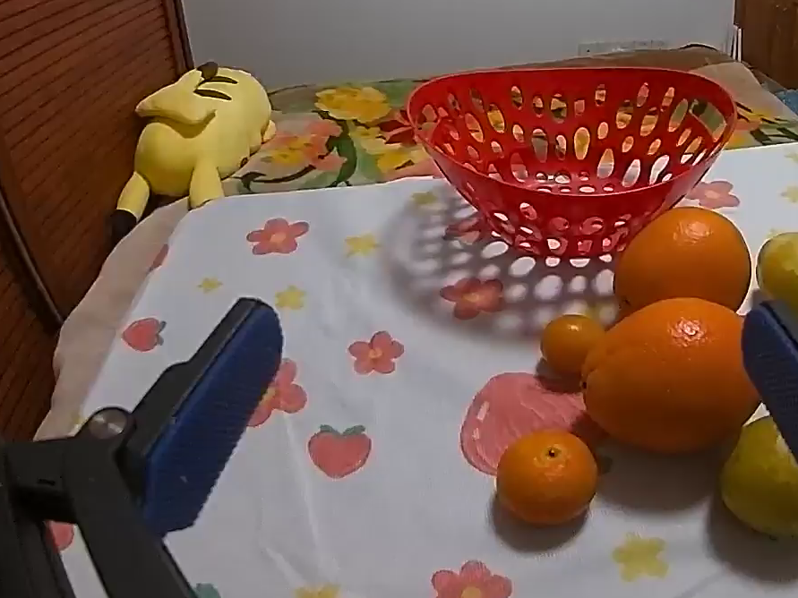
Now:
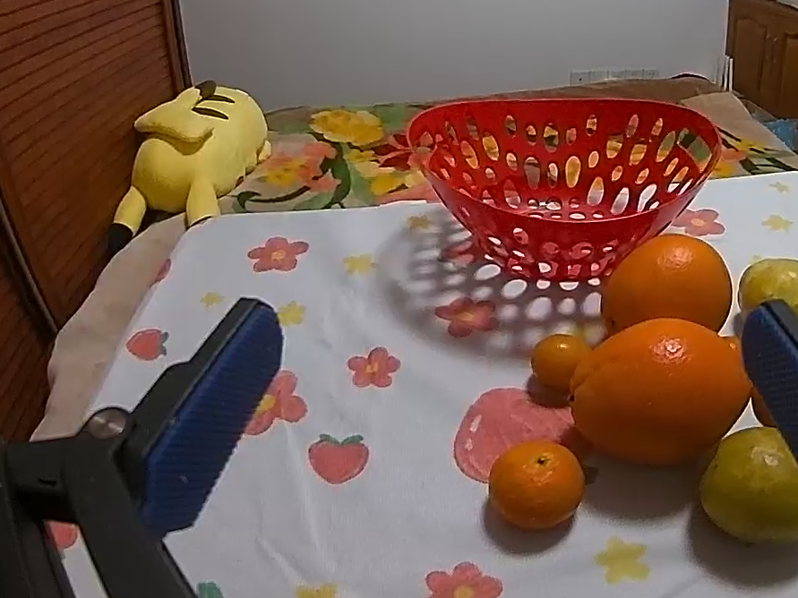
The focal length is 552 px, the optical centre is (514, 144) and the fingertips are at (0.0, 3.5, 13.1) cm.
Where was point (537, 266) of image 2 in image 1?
[546, 243]
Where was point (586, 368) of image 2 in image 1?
[599, 353]
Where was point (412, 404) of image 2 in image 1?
[417, 391]
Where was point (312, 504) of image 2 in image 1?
[313, 500]
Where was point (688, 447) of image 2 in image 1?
[708, 434]
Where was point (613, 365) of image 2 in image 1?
[628, 349]
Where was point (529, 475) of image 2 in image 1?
[540, 469]
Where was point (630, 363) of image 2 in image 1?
[646, 346]
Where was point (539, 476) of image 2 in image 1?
[550, 470]
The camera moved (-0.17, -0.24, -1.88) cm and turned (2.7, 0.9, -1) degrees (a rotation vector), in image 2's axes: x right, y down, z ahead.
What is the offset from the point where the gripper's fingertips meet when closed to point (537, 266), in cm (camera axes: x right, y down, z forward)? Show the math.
Match in image 1: (546, 243)
Lens distortion: small
With the camera's turn undone = (546, 243) rotated by (-2.7, -0.9, 1) degrees = (536, 270)
Parallax in y = 270 - 266 = 4 px, too small to triangulate
Depth by eye ≈ 38.8 cm
Right of the camera = (x - centre x) * depth / focal length = (537 - 514) * 38.8 / 552 = 1.6 cm
Down from the camera = (y - centre y) * depth / focal length = (266 - 144) * 38.8 / 552 = 8.6 cm
Offset = (right, down, depth) - fingertips = (1.6, 8.6, 38.8) - (0.0, 3.5, 13.1) = (1.6, 5.1, 25.7) cm
Would the fingertips close on that exact spot? no
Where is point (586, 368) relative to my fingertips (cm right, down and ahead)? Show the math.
Match in image 1: (599, 353)
Lens distortion: too large to triangulate
Depth by eye ≈ 26.0 cm
Right of the camera ≈ 3.6 cm
Down from the camera ≈ 11.3 cm
Offset = (right, down, depth) - fingertips = (3.6, 11.3, 26.0) - (0.0, 3.5, 13.1) = (3.6, 7.8, 12.9) cm
Would the fingertips close on that exact spot? no
